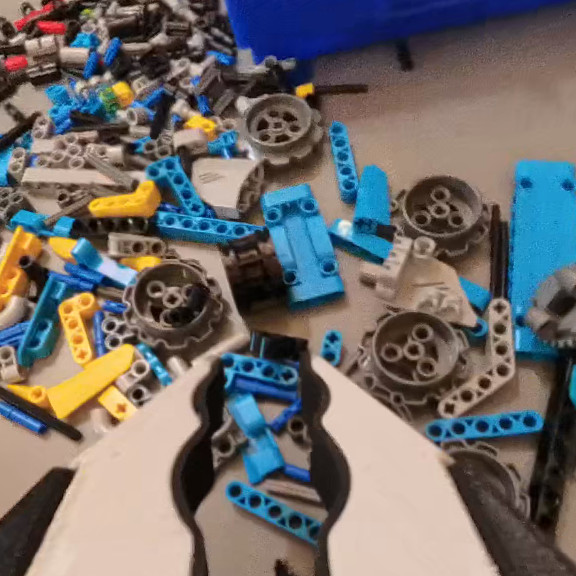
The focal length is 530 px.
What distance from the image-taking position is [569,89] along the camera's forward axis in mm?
272

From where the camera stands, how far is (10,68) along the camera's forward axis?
31.6 cm

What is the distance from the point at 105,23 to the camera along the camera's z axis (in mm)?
320

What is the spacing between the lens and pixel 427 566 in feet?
0.223

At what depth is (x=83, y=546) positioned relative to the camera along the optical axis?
0.229 feet

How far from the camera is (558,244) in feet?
0.715

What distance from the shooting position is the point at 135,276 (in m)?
0.213
